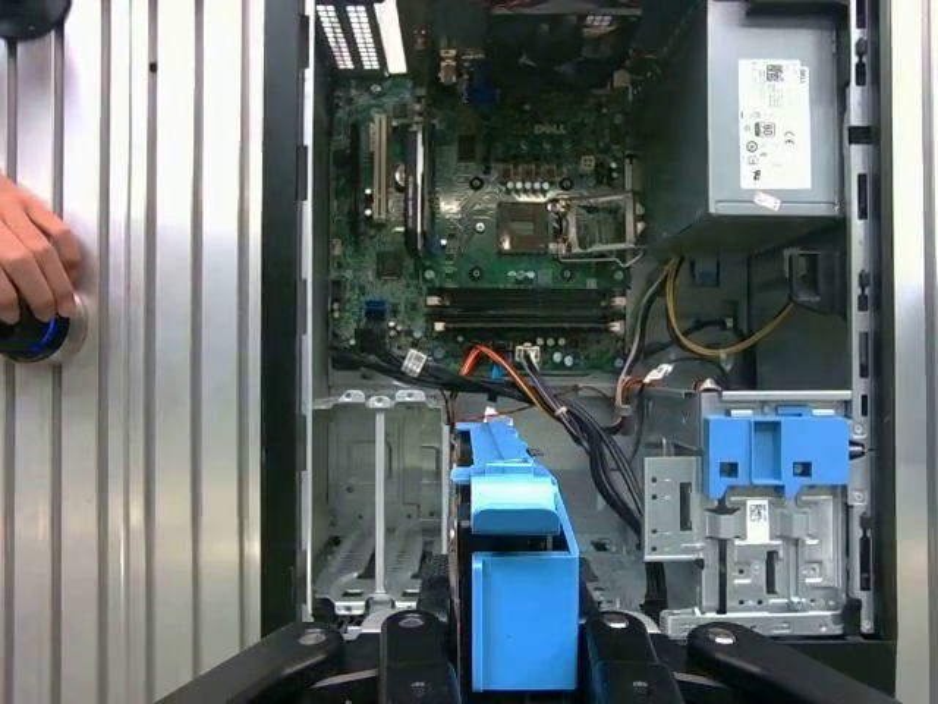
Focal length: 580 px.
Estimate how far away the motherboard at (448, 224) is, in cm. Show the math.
Physical size ≈ 24.3 cm
Edges: (331, 223), (629, 228)
Apparent size = √((629 − 331)² + (228 − 223)²) = 298 px
Distance from the camera = focal length × physical size ÷ apparent size = 580 × 24.3 ÷ 298 = 47.3 cm
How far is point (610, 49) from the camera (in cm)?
38.6
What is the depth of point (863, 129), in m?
0.33
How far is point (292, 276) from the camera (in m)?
0.32
